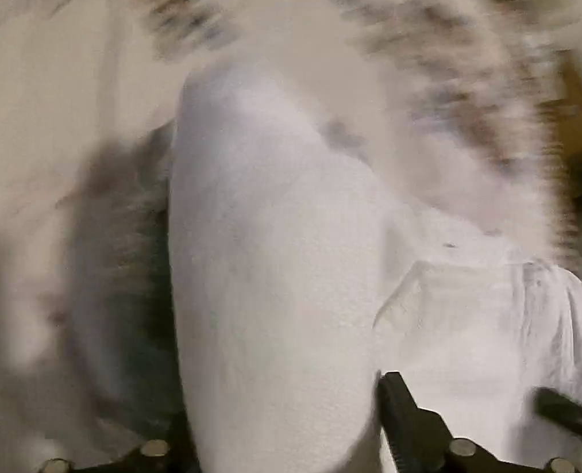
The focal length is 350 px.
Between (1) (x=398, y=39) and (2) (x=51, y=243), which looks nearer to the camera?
(2) (x=51, y=243)

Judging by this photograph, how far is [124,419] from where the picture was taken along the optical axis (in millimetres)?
144

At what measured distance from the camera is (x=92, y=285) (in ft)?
0.508

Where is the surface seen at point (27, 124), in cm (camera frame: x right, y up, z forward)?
(-14.5, 6.8, 14.9)

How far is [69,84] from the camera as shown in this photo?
0.540 feet

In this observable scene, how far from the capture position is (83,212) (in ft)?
0.523

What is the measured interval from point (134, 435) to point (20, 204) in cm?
13.2

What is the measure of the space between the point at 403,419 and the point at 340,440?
1.9 centimetres

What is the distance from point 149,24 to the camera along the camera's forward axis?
0.650ft

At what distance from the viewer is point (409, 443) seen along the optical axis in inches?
3.06

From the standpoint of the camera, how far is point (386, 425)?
9.5cm

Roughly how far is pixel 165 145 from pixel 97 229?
61 millimetres

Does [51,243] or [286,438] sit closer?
[286,438]

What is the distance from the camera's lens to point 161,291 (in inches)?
6.73

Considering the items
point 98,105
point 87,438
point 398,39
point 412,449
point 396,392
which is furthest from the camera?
point 398,39

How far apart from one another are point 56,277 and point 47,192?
0.146 ft

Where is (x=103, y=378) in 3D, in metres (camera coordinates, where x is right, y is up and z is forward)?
(-0.093, -0.066, 0.145)
